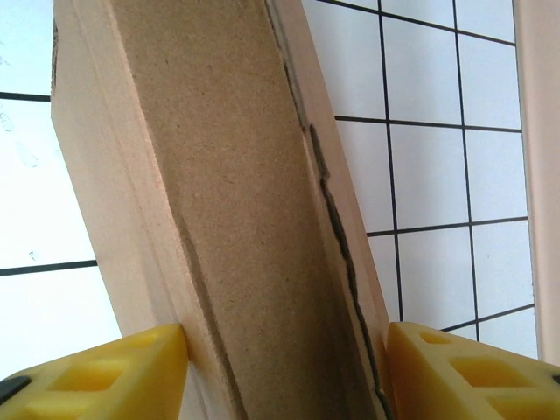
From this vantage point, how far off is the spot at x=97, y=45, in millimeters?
~85 mm.
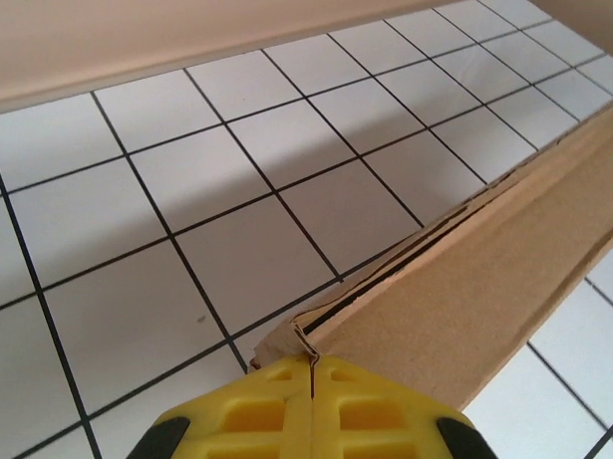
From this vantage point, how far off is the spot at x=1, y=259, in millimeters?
~289 mm.
